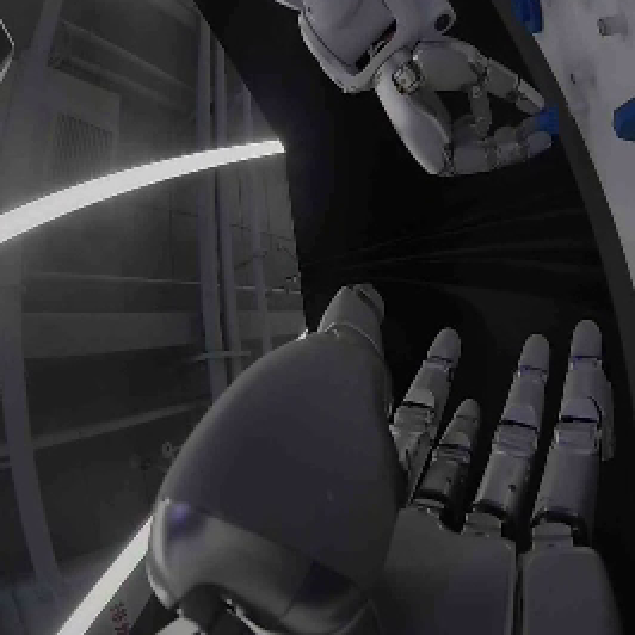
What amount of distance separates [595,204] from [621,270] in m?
0.061

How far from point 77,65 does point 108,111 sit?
41.8cm

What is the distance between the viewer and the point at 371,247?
133.6 cm

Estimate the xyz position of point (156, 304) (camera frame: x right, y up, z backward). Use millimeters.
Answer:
(-1247, 80, -2373)

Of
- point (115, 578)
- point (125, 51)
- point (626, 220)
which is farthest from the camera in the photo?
point (125, 51)

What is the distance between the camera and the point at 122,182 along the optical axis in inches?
57.19

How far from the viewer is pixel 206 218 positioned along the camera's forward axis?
2397 millimetres

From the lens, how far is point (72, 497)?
1791 mm

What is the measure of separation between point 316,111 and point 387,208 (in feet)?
1.606

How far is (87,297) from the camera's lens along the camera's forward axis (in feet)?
6.454

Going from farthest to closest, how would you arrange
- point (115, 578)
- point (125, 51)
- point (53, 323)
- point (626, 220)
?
point (125, 51)
point (53, 323)
point (115, 578)
point (626, 220)

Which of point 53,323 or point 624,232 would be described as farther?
point 53,323

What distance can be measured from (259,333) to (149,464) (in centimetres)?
116.5

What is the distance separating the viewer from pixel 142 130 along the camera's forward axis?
2.353m

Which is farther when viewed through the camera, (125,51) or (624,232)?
(125,51)

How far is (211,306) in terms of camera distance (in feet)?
7.649

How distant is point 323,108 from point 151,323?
5.044 ft

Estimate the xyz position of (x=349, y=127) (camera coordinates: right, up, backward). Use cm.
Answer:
(13.0, 65.1, -130.7)

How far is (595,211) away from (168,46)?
348.4 centimetres

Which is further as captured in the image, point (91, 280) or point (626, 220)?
point (91, 280)

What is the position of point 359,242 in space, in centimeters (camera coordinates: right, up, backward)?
(17.7, 25.8, -137.4)

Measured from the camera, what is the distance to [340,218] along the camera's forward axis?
1.419 m

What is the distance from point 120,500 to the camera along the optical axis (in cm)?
204.2
